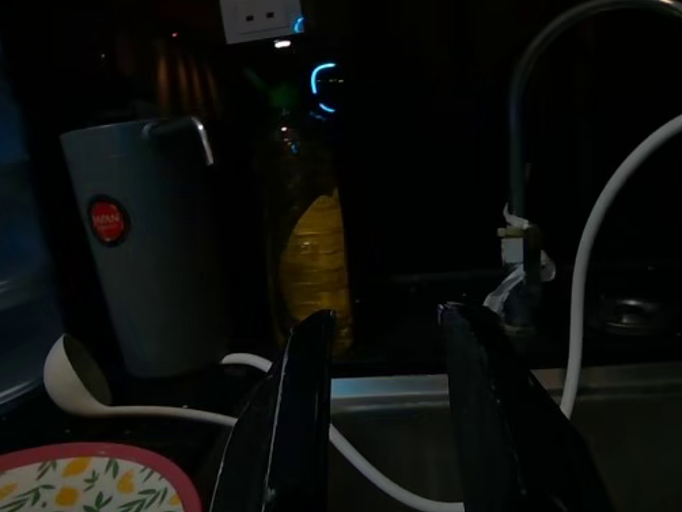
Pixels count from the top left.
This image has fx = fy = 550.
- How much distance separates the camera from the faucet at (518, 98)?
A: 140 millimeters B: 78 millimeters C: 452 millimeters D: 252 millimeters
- C: 452 millimeters
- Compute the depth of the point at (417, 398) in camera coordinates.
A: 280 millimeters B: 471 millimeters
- B: 471 millimeters
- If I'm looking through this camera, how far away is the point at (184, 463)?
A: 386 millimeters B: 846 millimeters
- A: 386 millimeters
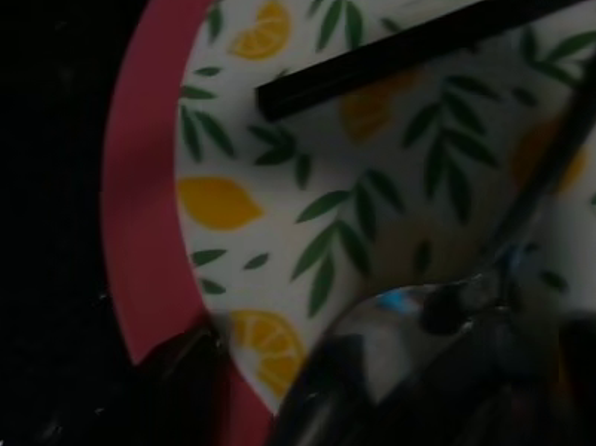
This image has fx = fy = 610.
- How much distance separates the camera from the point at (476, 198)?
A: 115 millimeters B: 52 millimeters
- A: 115 millimeters
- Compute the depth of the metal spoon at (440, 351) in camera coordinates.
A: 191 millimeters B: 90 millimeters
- B: 90 millimeters
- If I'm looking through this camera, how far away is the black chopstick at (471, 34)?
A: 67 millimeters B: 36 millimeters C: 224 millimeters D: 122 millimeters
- D: 122 millimeters
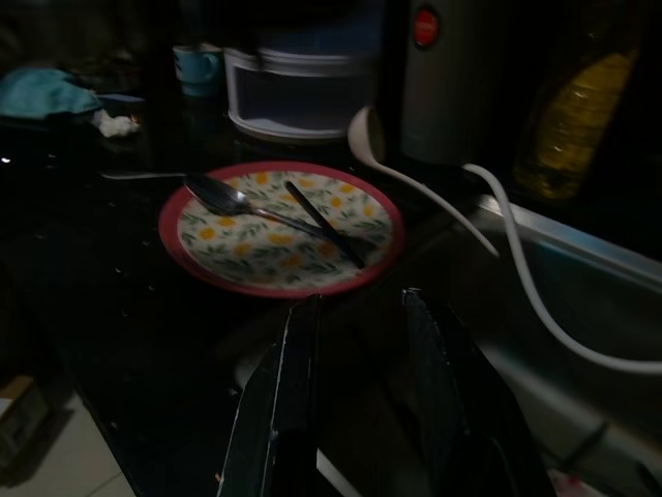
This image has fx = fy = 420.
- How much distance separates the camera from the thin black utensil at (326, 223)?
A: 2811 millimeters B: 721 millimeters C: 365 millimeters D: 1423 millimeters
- C: 365 millimeters
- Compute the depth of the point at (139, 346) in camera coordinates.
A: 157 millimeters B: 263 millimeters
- B: 263 millimeters
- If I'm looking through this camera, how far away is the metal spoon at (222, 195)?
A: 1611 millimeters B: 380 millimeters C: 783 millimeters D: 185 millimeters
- B: 380 millimeters
